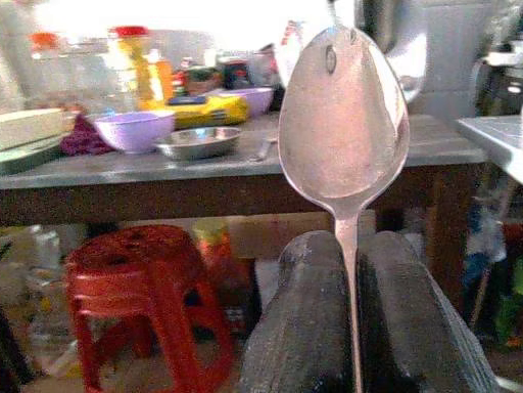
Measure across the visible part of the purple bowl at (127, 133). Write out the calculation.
Physical size ≈ 12.6 cm
Edge pixels: (100, 135), (172, 130)
Size in pixels = √((172 - 100)² + (135 - 130)²) = 72 px
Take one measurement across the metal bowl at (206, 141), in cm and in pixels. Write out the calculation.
Physical size ≈ 13.2 cm
Edge pixels: (159, 149), (238, 137)
Size in pixels = √((238 - 159)² + (149 - 137)²) = 80 px
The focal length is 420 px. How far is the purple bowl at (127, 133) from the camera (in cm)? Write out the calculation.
Distance from the camera = focal length × physical size / size in pixels = 420 × 12.6 / 72 = 73.5 cm
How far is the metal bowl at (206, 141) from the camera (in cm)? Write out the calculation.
Distance from the camera = focal length × physical size / size in pixels = 420 × 13.2 / 80 = 69.3 cm
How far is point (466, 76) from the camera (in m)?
1.161
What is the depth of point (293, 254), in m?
0.089
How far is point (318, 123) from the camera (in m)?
0.123
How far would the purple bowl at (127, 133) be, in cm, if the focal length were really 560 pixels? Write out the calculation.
Distance from the camera = focal length × physical size / size in pixels = 560 × 12.6 / 72 = 98.0 cm
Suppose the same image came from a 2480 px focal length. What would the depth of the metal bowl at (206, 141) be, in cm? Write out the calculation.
Distance from the camera = focal length × physical size / size in pixels = 2480 × 13.2 / 80 = 409.2 cm
